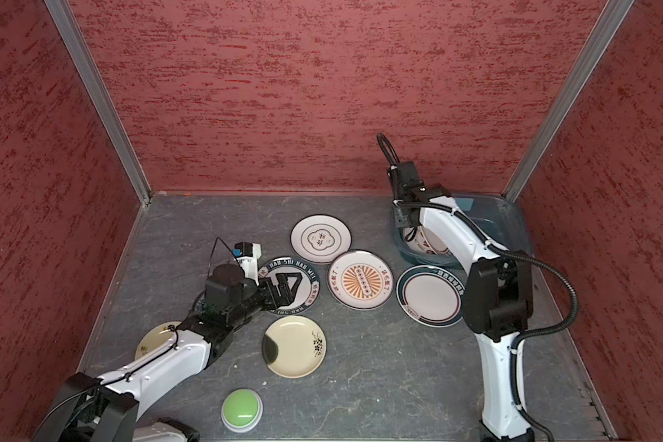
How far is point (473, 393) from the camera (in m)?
0.849
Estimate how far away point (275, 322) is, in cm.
93.4
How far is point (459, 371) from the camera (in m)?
0.885
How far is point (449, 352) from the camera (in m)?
0.915
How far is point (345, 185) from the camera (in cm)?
126.0
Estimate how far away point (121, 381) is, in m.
0.470
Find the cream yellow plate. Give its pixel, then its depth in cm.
(302, 344), 91.7 cm
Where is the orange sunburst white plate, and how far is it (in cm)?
(357, 277), 103.6 cm
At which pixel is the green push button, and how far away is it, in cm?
(242, 409), 80.1 cm
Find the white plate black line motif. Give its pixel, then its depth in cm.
(320, 237), 112.6 cm
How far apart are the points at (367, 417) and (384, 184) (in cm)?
71.7
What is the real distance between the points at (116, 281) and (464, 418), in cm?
95.9
